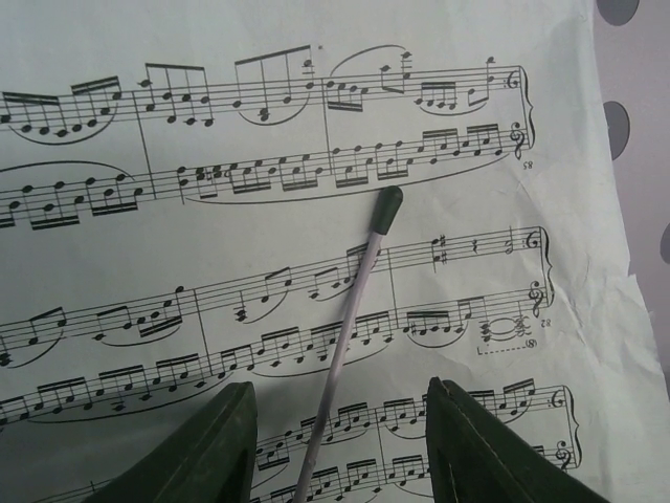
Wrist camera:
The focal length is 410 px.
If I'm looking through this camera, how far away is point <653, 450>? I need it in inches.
5.2 in
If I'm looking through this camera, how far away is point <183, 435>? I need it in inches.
2.6 in
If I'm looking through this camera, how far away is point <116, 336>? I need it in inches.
3.4 in
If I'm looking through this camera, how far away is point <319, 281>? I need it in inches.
3.9 in
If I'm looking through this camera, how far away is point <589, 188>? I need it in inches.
4.7 in
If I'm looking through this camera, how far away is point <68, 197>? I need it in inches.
3.2 in
